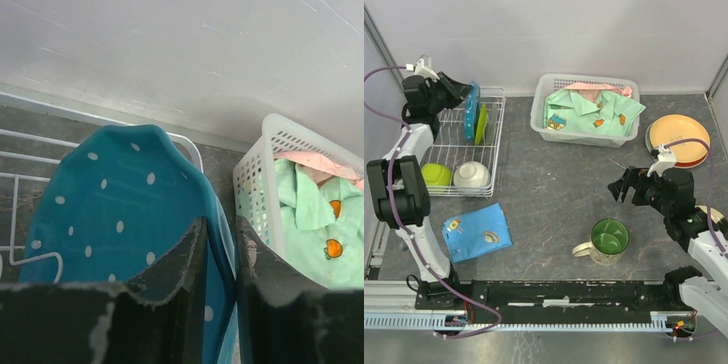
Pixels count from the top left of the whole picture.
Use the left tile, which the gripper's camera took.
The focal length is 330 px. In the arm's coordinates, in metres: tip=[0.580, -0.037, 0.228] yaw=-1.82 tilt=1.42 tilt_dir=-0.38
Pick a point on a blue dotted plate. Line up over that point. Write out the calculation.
Blue dotted plate: at (119, 205)
Where the gripper would land: (70, 291)
Error right in the image ≈ -0.025 m (as if seen from straight overhead; perspective puts the point's pixel right of the landing spot)
Error up in the image ≈ 0.025 m
Image right, in the arm's axes = (cos(yaw), sin(yaw)) = (cos(-1.82), sin(-1.82)) = (-0.247, -0.969)
Image up, in the arm's axes = (-sin(yaw), cos(yaw)) = (0.969, -0.247)
Move = error right × image right + error up × image up = -0.025 × (-0.247, -0.969) + 0.025 × (0.969, -0.247) = (0.030, 0.018) m
Goal = tip + move = (0.580, -0.037) + (0.030, 0.018) = (0.610, -0.019) m
Length of the move = √(0.030² + 0.018²) = 0.035 m
Already lined up (within 0.02 m)? 0.035 ≥ 0.02, so no
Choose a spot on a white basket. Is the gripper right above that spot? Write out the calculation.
White basket: at (254, 183)
Where the gripper would land: (70, 291)
Error right in the image ≈ 0.182 m
Error up in the image ≈ 0.146 m
Image right, in the arm's axes = (cos(yaw), sin(yaw)) = (cos(-1.82), sin(-1.82)) = (-0.247, -0.969)
Image up, in the arm's axes = (-sin(yaw), cos(yaw)) = (0.969, -0.247)
Move = error right × image right + error up × image up = 0.182 × (-0.247, -0.969) + 0.146 × (0.969, -0.247) = (0.097, -0.212) m
Goal = tip + move = (0.580, -0.037) + (0.097, -0.212) = (0.677, -0.249) m
Length of the move = √(0.097² + (-0.212)²) = 0.233 m
Lined up (within 0.02 m)? 0.233 ≥ 0.02, so no
